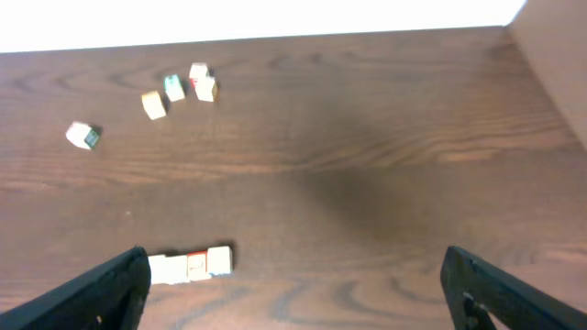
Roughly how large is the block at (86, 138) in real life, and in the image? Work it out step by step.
Actual span ≈ 5.3 cm
Edges: (70, 127), (96, 144)
Span in the image = √((96 − 70)² + (144 − 127)²) = 31 px
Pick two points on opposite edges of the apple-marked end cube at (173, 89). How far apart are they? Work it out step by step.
Actual span ≈ 4.7 cm
Edges: (169, 76), (177, 100)
Span in the image = √((177 − 169)² + (100 − 76)²) = 25 px
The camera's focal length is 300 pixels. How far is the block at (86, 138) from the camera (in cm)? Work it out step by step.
Depth = focal length × actual span / span in the image = 300 × 5.3 / 31 = 51.3 cm
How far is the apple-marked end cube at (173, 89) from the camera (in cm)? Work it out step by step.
Depth = focal length × actual span / span in the image = 300 × 4.7 / 25 = 56.4 cm
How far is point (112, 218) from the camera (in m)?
0.474
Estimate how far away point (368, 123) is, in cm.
55.5
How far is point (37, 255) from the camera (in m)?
0.448
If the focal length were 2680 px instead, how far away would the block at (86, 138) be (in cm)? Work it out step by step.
Depth = focal length × actual span / span in the image = 2680 × 5.3 / 31 = 458.2 cm
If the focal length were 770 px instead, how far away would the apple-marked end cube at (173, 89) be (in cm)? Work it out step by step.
Depth = focal length × actual span / span in the image = 770 × 4.7 / 25 = 144.8 cm
